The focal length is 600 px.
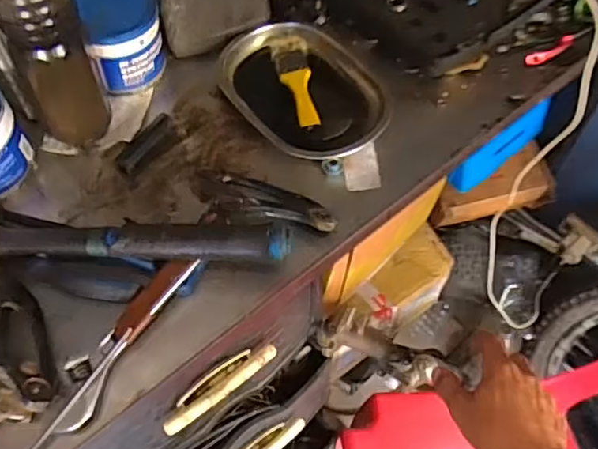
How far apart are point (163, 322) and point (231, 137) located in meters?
0.229

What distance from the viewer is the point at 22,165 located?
629 millimetres

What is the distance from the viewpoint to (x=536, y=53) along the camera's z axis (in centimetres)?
72.2

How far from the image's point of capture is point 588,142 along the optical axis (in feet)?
3.525

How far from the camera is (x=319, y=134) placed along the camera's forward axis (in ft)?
2.259

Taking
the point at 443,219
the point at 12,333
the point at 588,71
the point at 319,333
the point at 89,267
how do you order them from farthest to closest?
the point at 443,219 > the point at 319,333 > the point at 588,71 > the point at 89,267 > the point at 12,333

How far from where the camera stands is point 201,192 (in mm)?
644

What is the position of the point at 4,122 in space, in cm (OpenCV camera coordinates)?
(-28.8, -10.0, 58.9)

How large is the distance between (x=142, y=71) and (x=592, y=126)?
783 millimetres

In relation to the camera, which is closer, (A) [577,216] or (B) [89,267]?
(B) [89,267]

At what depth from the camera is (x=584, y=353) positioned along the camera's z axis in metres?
1.092

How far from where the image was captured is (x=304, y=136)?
69.4 centimetres

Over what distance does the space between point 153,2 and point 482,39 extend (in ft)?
1.199

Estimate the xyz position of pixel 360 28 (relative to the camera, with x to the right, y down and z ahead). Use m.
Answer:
(0.076, -0.242, 0.740)

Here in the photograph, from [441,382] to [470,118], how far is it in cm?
30.3

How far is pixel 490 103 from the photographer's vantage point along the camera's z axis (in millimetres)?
693

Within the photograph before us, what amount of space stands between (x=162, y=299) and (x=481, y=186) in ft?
2.254

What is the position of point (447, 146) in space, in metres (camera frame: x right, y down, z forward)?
(0.167, -0.088, 0.676)

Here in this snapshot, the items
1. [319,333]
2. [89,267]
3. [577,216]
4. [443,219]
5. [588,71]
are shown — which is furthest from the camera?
[577,216]

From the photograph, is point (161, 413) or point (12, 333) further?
point (161, 413)

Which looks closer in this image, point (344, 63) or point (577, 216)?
point (344, 63)

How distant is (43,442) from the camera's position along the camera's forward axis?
19.88 inches

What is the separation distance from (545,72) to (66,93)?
0.536m
